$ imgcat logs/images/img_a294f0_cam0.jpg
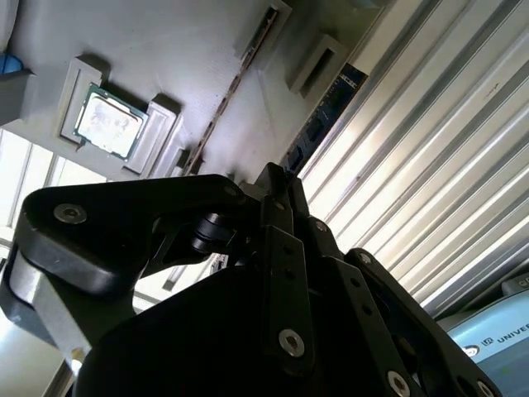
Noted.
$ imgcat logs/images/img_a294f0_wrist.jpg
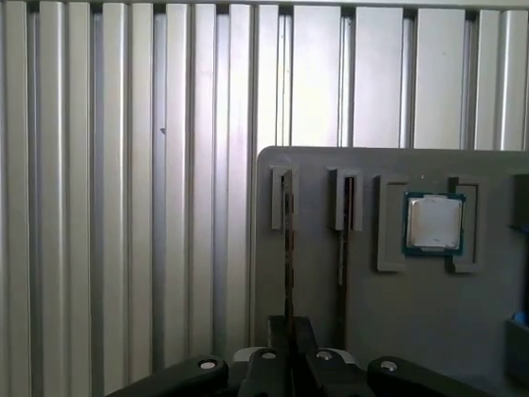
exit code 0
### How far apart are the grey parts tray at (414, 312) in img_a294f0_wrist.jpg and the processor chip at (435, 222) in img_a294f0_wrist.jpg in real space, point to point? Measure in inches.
2.3 inches

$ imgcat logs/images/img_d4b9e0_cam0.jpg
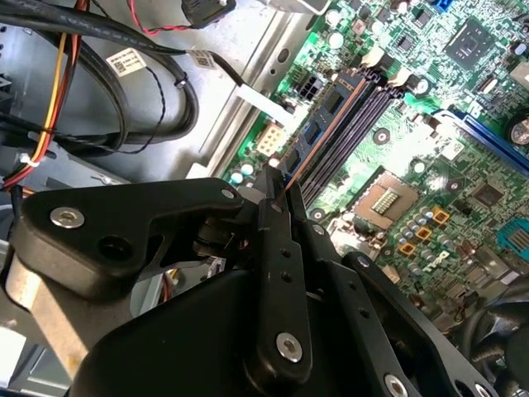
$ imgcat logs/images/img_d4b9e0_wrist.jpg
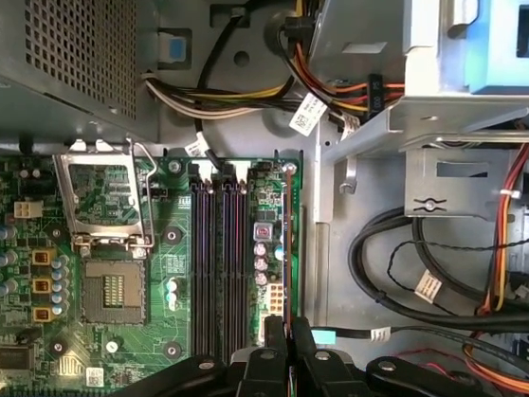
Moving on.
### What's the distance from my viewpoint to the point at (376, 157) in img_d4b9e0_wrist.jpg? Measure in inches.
9.4 inches

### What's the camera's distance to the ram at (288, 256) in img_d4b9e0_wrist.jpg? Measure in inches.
9.1 inches

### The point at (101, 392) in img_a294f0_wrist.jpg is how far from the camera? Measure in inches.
9.4 inches

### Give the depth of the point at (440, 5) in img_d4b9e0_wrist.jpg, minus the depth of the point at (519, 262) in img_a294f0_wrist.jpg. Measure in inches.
-5.7 inches

